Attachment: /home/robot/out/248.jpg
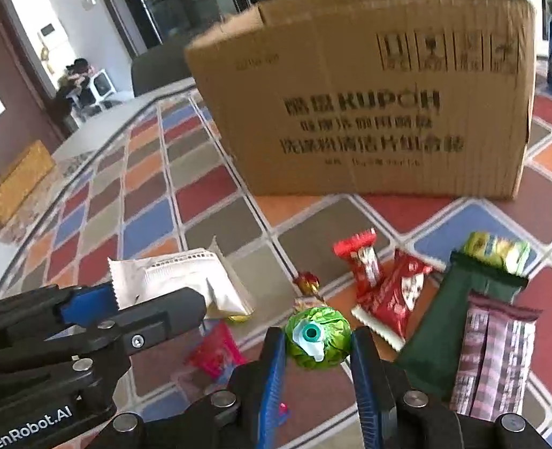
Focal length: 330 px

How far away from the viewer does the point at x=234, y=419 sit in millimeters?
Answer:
74mm
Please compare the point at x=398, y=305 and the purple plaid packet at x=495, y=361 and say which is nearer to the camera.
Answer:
the purple plaid packet at x=495, y=361
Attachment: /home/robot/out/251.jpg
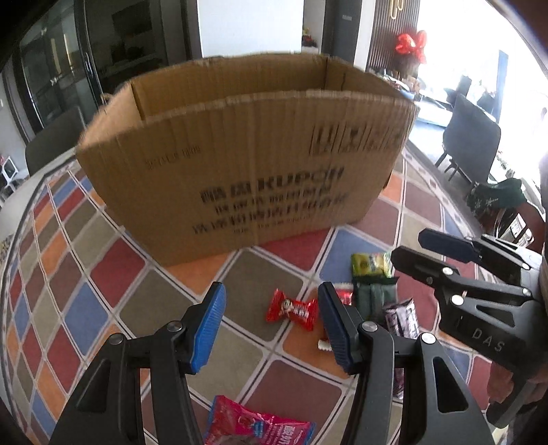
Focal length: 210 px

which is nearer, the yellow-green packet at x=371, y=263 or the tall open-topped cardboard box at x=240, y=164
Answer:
the tall open-topped cardboard box
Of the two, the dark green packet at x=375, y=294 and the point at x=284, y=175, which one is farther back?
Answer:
the dark green packet at x=375, y=294
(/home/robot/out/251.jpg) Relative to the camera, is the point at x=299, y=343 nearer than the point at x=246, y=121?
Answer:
nope
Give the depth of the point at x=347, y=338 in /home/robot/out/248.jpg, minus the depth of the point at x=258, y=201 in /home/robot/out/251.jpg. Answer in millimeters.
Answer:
-36mm
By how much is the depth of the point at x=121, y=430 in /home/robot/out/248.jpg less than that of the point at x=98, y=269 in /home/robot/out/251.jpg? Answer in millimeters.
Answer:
126mm
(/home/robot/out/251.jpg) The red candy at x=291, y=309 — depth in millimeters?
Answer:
159mm
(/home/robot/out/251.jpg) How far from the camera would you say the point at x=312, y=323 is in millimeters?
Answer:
159mm
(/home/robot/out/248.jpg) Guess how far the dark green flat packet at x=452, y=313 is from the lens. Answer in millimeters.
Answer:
156mm
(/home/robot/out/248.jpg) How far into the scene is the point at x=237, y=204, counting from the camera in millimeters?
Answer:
311mm
